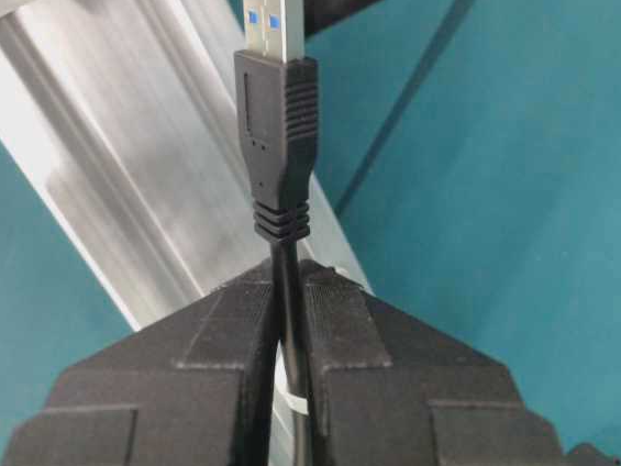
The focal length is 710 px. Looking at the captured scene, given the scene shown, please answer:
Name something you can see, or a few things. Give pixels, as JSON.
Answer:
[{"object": "USB cable", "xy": [280, 144]}]

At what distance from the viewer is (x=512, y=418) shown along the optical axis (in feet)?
0.259

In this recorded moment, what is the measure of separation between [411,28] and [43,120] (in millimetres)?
108

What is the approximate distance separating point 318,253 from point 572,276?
10.7 cm

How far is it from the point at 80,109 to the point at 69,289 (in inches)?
2.17

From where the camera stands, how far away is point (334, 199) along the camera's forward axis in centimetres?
21.8

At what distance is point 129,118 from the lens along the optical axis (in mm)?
170

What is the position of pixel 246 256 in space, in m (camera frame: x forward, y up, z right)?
(0.191, -0.006, -0.017)

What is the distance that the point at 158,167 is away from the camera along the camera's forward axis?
17.6cm

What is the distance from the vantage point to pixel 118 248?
17.8cm

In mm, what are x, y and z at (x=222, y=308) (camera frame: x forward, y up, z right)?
(115, -12, -14)

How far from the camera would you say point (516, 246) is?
24.7 centimetres

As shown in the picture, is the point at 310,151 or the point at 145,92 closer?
the point at 310,151

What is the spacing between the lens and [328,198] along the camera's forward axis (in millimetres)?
217

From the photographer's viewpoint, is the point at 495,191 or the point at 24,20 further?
the point at 495,191

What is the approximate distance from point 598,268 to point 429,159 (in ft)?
0.280

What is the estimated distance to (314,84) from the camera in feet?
0.373

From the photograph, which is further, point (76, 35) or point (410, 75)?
point (410, 75)
